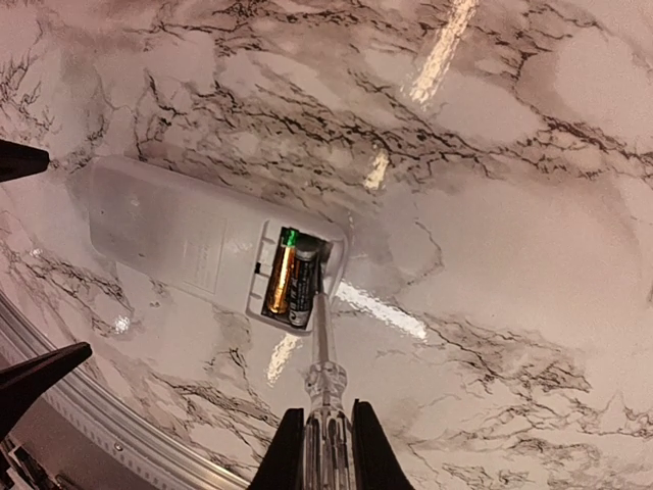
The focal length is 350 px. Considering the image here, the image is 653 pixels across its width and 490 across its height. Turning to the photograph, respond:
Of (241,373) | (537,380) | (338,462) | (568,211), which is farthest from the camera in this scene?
(241,373)

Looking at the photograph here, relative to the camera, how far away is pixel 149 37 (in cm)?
14.2

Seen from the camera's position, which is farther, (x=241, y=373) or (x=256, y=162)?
(x=241, y=373)

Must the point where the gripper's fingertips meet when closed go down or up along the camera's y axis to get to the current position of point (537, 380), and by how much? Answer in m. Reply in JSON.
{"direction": "down", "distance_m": 0.021}

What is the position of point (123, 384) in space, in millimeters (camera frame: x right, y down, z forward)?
(-154, 112, 235)

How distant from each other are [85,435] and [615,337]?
1.578 ft

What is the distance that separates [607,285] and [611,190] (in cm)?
4.6

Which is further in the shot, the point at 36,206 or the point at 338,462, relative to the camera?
the point at 36,206

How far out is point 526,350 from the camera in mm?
147

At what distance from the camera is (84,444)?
1.015 ft

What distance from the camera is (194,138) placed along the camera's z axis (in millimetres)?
154

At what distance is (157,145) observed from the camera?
0.524 ft

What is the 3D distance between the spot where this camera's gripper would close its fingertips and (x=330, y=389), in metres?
0.010

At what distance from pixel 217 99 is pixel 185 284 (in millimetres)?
87

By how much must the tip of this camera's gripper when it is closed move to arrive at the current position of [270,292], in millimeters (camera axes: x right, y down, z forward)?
(-23, -29, 59)

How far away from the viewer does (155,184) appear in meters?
0.146

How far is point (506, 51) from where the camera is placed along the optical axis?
11.0 cm

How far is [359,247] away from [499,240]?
0.061 metres

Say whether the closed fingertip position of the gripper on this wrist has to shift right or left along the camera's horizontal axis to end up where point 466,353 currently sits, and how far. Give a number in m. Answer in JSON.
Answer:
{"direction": "right", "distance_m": 0.070}

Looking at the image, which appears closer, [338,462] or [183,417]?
[338,462]

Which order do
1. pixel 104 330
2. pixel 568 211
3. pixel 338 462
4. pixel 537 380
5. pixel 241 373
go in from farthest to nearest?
pixel 104 330
pixel 241 373
pixel 537 380
pixel 568 211
pixel 338 462

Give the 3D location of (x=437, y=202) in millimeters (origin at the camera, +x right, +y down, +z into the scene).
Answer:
(48, -16, 137)

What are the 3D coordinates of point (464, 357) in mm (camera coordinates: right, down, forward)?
(72, 56, 156)

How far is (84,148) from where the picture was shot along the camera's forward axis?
0.566ft

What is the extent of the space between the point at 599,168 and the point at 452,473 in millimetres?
197

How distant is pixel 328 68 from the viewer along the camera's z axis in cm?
13.0

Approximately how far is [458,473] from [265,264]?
7.26 inches
